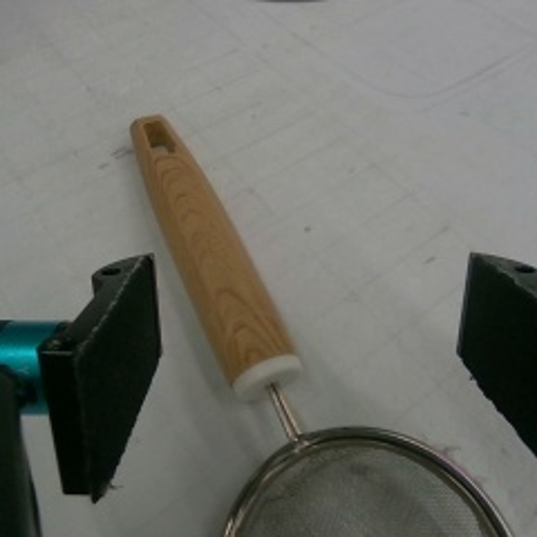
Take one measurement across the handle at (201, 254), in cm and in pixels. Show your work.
True size ~ 2.1 cm
Edge pixels: (178, 266), (238, 236)
Size in pixels = sqrt((238 - 178)**2 + (266 - 236)**2) = 67 px
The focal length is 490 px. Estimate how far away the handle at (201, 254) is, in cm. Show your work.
Distance from the camera = focal length * true size / size in pixels = 490 * 2.1 / 67 = 15.4 cm
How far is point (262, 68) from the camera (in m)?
0.232
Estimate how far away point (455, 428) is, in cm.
13.9
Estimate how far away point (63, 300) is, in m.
0.161
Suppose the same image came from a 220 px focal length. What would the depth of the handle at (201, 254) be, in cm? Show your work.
Distance from the camera = focal length * true size / size in pixels = 220 * 2.1 / 67 = 6.9 cm
